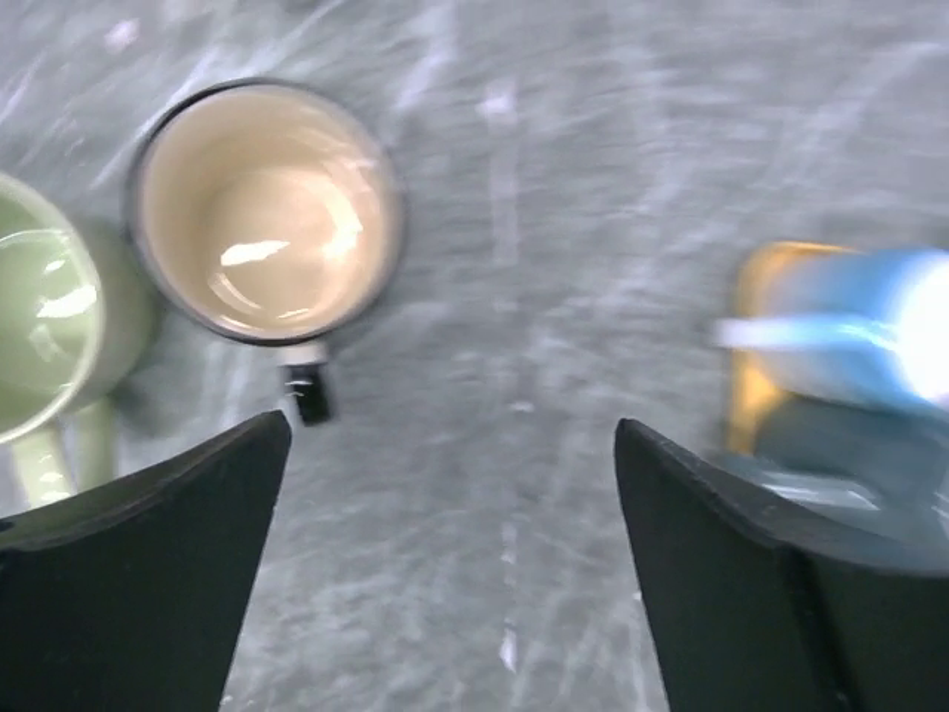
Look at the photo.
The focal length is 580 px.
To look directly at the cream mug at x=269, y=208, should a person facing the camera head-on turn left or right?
right
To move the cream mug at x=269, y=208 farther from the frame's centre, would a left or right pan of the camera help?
right
